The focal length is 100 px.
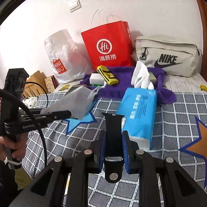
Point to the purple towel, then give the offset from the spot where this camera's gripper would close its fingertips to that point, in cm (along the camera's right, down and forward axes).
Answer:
[124, 82], offset (7.5, -13.3, 28.4)

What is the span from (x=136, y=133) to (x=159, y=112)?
0.424ft

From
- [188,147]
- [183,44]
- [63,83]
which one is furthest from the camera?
[63,83]

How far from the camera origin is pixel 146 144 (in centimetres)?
16.4

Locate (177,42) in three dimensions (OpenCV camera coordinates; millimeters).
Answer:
(331, -298, 295)

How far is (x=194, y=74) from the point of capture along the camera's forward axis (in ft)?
1.10

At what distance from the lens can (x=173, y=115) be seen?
22.1 centimetres

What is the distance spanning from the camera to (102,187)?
0.492 feet

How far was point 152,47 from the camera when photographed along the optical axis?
0.36 m

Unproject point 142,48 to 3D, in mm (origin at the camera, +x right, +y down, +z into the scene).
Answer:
(178, -271, 392)

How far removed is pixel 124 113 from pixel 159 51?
355mm

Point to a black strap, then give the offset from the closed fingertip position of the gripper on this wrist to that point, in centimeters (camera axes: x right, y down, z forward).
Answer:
(113, 127), offset (-0.2, -1.2, -0.4)

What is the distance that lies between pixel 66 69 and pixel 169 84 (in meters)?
0.53

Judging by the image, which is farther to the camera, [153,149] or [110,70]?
[110,70]

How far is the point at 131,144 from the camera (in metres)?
0.09

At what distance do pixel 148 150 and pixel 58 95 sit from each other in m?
0.47

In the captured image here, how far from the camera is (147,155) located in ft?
0.22

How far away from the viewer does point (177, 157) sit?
0.451 feet

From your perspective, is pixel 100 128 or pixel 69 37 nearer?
pixel 100 128
